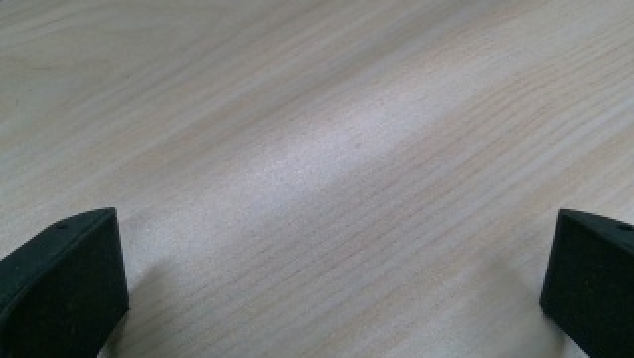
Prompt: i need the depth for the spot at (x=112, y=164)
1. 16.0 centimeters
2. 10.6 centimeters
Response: 1. 16.0 centimeters

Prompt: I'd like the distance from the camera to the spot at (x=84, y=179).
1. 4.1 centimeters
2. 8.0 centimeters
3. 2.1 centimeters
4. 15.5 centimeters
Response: 4. 15.5 centimeters

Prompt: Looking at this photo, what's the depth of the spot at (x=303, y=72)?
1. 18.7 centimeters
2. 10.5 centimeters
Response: 1. 18.7 centimeters

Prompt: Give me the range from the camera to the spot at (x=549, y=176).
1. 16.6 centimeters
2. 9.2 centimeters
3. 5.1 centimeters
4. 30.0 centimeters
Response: 1. 16.6 centimeters

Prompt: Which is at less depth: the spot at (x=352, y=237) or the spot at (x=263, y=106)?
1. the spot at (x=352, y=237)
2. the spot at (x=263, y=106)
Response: 1. the spot at (x=352, y=237)

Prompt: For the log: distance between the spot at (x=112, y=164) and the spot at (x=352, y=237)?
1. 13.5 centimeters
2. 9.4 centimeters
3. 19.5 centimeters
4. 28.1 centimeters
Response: 2. 9.4 centimeters

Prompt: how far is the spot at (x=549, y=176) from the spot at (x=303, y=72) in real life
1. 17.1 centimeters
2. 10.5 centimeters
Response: 2. 10.5 centimeters

